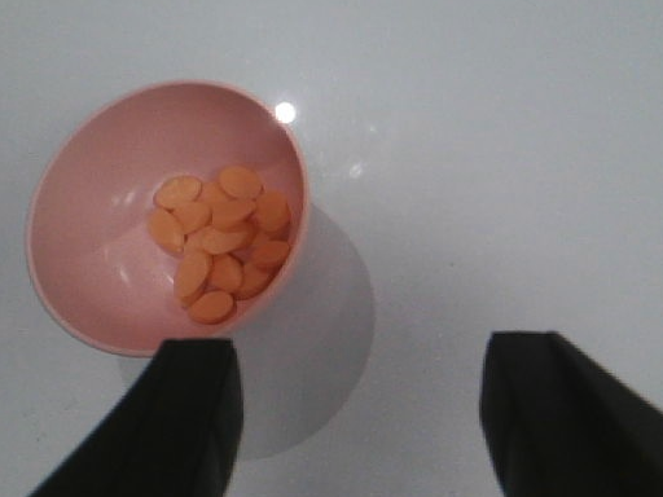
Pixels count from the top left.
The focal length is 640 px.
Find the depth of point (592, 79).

Approx. 33.7 cm.

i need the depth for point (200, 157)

Approx. 34.2 cm.

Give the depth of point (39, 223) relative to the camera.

Approx. 30.9 cm.

